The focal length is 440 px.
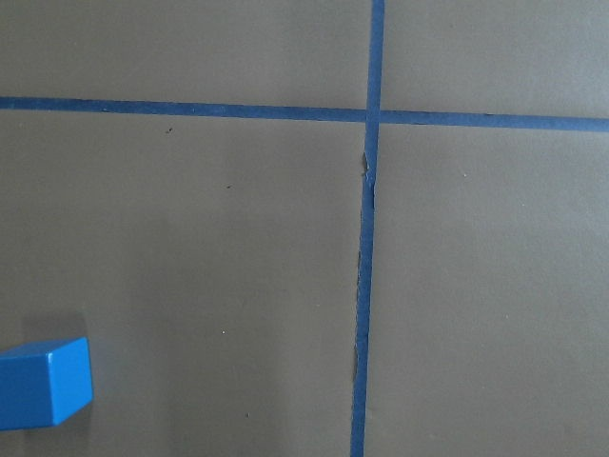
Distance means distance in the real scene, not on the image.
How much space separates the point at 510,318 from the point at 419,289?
7.3 cm

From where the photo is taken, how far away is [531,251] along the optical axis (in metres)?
0.337

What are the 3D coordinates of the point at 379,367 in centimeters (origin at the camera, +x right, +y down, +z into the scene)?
(5.7, 10.8, 33.9)

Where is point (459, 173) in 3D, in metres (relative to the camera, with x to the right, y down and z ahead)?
(0.119, -0.041, 0.340)

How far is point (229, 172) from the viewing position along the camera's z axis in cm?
34.5

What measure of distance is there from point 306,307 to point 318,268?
31mm

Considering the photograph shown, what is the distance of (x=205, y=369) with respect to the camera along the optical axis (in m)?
0.343

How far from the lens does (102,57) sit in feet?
1.148

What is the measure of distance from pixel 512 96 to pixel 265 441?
1.075ft

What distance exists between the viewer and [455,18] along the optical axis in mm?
342

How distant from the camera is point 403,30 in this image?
0.343 m

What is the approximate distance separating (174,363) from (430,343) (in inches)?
7.84

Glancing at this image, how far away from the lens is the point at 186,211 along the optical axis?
34.6 centimetres

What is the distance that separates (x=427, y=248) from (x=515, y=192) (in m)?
0.079

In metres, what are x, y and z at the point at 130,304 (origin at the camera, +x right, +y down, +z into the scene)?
(-0.137, 0.061, 0.345)

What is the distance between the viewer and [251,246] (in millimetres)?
344

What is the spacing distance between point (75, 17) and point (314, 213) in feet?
0.813

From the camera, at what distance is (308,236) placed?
342mm
